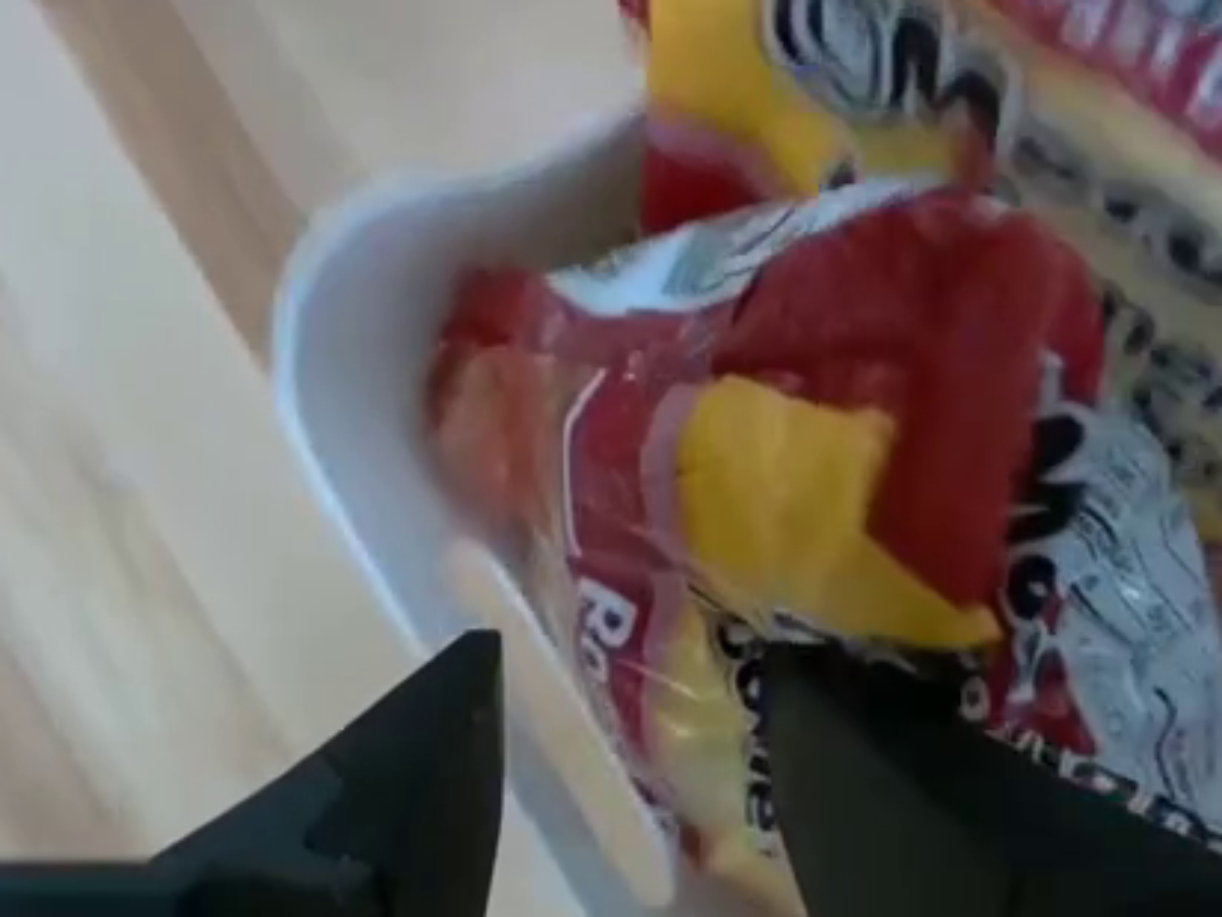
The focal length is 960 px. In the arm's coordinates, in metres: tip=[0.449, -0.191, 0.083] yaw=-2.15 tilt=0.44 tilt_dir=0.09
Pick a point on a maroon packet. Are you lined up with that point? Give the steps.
Maroon packet: at (861, 565)
Spot straight below the gripper: (637, 672)
Error right in the image ≈ 0.023 m
Error up in the image ≈ 0.015 m
Image right, in the arm's axes = (cos(yaw), sin(yaw)) = (cos(-2.15), sin(-2.15)) = (-0.547, -0.837)
Image up, in the arm's axes = (-sin(yaw), cos(yaw)) = (0.837, -0.547)
Move = error right × image right + error up × image up = 0.023 × (-0.547, -0.837) + 0.015 × (0.837, -0.547) = (0.000, -0.027) m
New position = tip + move = (0.449, -0.191) + (0.000, -0.027) = (0.449, -0.218) m
Length of the move = √(0.000² + (-0.027)²) = 0.027 m
Lined up (within 0.02 m)? 0.027 ≥ 0.02, so no
